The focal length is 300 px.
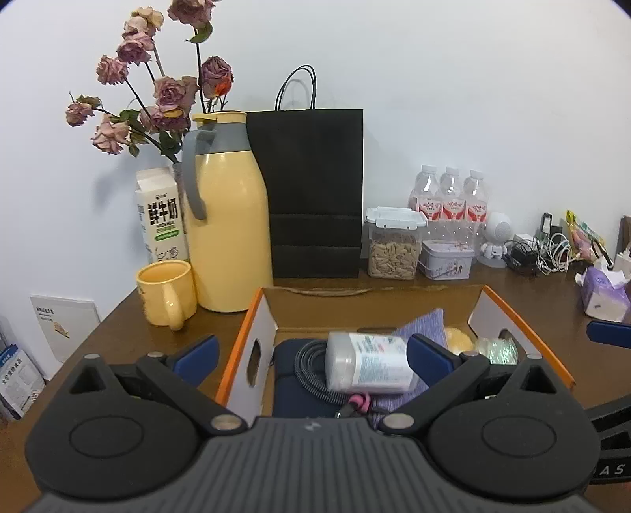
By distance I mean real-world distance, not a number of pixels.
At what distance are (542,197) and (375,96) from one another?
53.8 centimetres

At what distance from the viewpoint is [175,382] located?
75 millimetres

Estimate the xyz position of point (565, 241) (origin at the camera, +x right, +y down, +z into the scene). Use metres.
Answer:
(0.667, -0.058, 0.565)

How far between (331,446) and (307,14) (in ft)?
2.405

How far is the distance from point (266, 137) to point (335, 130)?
0.422ft

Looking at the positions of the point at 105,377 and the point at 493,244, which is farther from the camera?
the point at 493,244

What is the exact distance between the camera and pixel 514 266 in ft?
2.016

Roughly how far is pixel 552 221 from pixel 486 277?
353 millimetres

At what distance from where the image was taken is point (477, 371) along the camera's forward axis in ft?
0.261

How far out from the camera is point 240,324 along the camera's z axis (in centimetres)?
43.0

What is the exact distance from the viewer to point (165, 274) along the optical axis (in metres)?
0.460

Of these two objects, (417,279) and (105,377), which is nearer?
(105,377)

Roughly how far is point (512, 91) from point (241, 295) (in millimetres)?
792

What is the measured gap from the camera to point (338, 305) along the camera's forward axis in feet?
1.295

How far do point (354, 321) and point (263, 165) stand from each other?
328mm

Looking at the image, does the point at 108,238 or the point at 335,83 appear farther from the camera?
the point at 108,238

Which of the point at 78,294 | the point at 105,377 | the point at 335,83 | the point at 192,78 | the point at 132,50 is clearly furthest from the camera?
the point at 78,294

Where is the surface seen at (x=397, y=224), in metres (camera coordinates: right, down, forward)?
(0.154, -0.071, 0.523)

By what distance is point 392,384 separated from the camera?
9.50 inches

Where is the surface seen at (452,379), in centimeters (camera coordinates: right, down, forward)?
(4.2, 3.5, 7.7)

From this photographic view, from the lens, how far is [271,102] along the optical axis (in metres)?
0.568

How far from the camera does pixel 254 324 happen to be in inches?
12.76

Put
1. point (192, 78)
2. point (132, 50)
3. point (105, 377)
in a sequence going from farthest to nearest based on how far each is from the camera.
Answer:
point (192, 78), point (132, 50), point (105, 377)
